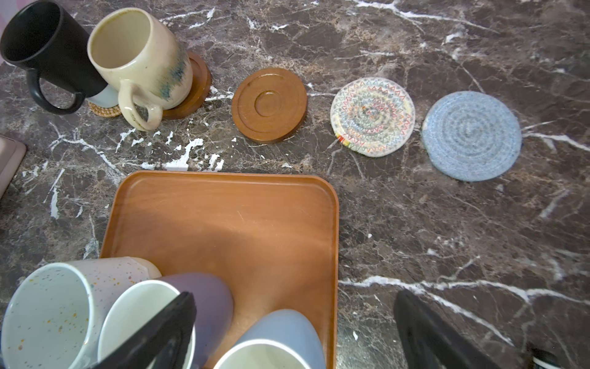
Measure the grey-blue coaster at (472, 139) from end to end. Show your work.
Real size ≈ 10.7 cm
Opposite edges: (427, 152), (516, 119)
Apparent size = √((516 - 427)² + (152 - 119)²) = 95 px
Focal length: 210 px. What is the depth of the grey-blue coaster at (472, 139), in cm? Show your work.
Distance from the camera = focal length · real size / apparent size = 210 · 10.7 / 95 = 23.7 cm
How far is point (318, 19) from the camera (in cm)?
32.7
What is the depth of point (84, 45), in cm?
27.2
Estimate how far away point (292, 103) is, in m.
0.287
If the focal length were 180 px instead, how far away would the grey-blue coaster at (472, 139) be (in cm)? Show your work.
Distance from the camera = focal length · real size / apparent size = 180 · 10.7 / 95 = 20.3 cm
